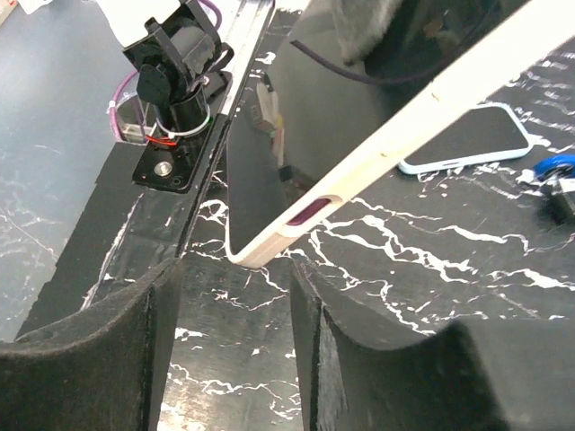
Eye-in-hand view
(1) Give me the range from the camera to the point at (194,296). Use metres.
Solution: 0.370
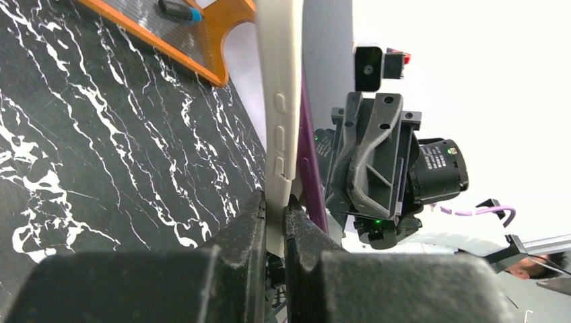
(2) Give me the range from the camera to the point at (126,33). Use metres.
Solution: 0.418
